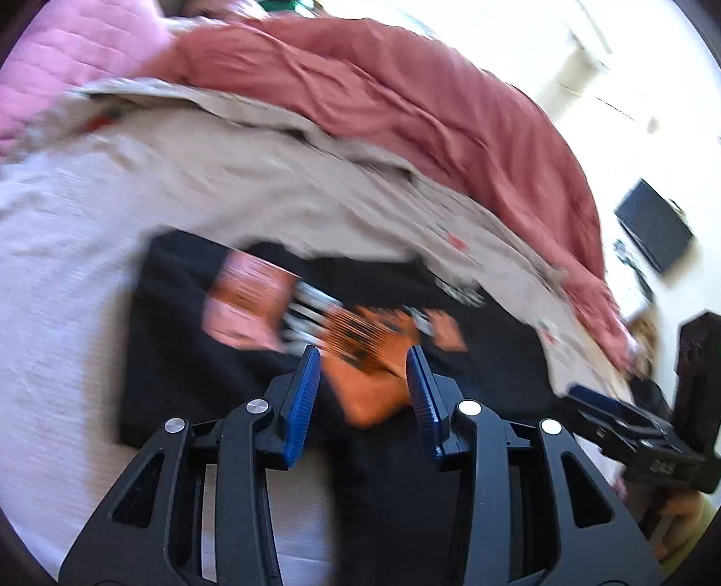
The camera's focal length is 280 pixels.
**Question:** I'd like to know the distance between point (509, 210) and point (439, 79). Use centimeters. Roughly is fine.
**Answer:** 38

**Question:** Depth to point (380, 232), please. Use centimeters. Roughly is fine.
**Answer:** 34

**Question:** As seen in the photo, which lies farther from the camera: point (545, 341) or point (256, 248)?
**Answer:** point (545, 341)

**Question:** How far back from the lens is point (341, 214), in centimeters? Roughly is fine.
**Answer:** 32

